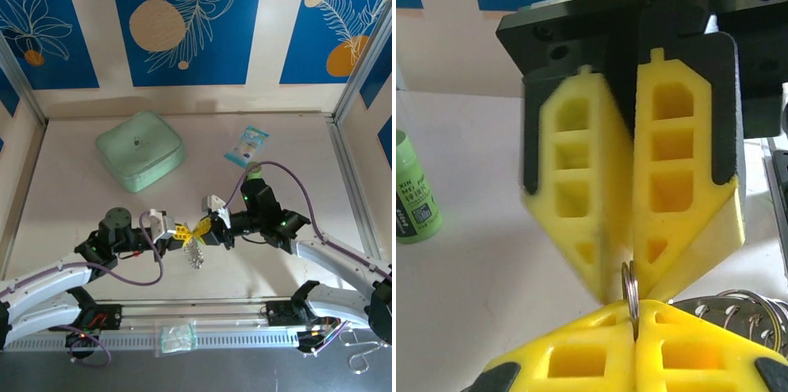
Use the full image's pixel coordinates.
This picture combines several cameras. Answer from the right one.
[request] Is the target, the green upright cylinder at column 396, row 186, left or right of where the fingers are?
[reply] Confirmed: left.
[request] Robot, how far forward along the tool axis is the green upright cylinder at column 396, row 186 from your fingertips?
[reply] 0.235 meters ahead.
